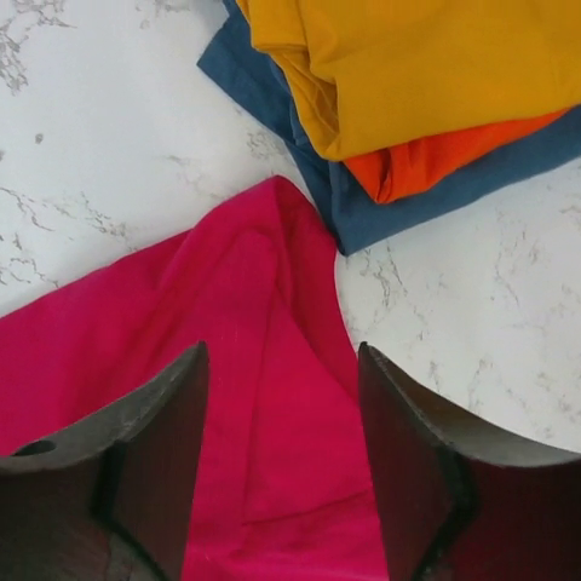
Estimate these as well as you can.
How far should I advance the hand so its fingertips are level with the orange t-shirt at (x=396, y=172)?
About 0.124 m.
Is the orange t-shirt at (x=396, y=172) positioned to the left or right of the gripper in this frame?
Right.
Is the cloth at (x=383, y=75) at a distance of less than 0.091 m from the tips of the gripper fingers? (yes/no)
No.
